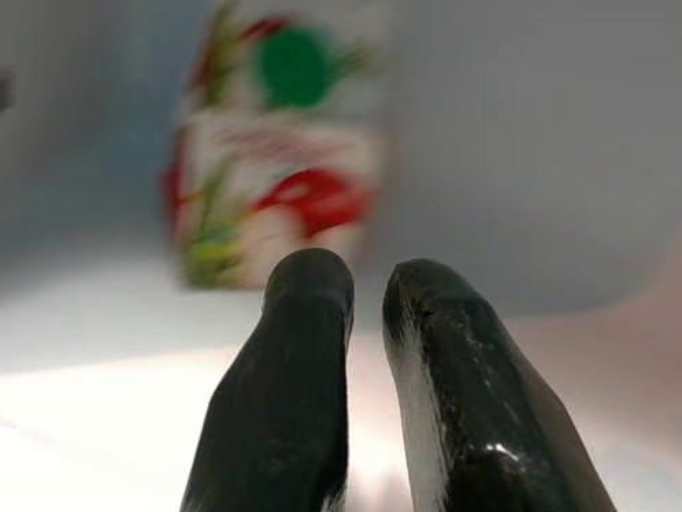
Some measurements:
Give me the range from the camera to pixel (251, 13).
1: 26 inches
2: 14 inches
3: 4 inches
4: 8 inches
4: 8 inches
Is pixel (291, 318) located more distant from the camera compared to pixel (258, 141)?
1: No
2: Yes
1: No
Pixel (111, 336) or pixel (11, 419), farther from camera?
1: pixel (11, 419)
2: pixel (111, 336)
2: pixel (111, 336)
